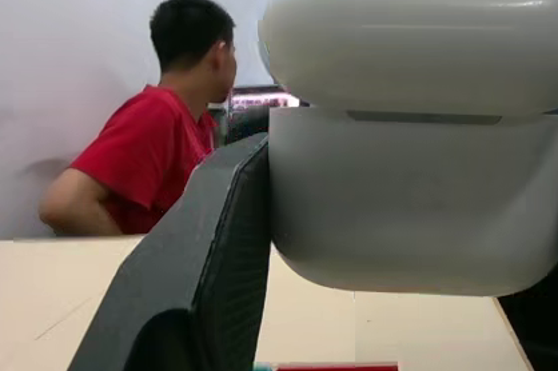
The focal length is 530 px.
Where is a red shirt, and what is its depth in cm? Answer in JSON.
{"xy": [151, 144], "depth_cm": 97.0}
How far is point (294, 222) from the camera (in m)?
0.089
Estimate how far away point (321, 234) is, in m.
0.088
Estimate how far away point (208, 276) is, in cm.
6.1
